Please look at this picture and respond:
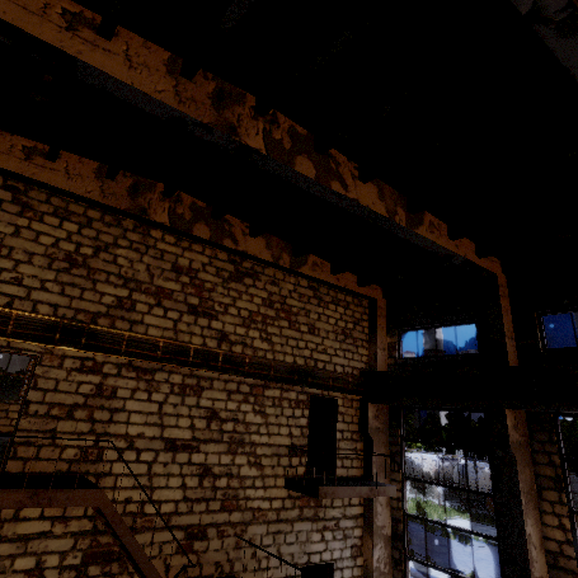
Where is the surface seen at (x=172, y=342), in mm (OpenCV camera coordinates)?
(-2973, 1295, 10278)

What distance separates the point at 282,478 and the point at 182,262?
6532 mm

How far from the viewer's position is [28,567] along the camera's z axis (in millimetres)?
7853

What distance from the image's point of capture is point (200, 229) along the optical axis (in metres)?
11.0

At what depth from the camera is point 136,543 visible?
7814mm

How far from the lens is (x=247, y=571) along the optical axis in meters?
10.7

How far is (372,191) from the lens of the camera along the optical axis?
9.02m

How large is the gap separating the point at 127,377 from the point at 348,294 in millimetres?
8239

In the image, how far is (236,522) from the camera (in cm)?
1069

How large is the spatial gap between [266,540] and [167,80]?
11018 mm

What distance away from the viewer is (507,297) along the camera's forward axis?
39.7ft

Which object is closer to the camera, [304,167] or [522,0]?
[522,0]

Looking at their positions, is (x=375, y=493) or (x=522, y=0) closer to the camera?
(x=522, y=0)

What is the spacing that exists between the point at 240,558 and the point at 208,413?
3473mm

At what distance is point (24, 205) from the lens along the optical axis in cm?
862

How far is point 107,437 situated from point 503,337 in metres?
10.3

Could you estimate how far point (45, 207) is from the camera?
889cm

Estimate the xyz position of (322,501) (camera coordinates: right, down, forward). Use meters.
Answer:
(0.90, 6.01, 12.50)

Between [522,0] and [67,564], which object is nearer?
[522,0]

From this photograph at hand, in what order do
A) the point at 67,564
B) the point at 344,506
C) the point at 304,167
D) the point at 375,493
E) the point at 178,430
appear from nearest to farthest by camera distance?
the point at 304,167, the point at 67,564, the point at 178,430, the point at 375,493, the point at 344,506

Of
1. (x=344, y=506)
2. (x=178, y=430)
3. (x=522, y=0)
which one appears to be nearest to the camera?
(x=522, y=0)

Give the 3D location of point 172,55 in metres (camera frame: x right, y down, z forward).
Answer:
(-1.93, -3.87, 6.23)

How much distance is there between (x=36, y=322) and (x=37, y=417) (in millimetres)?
1913
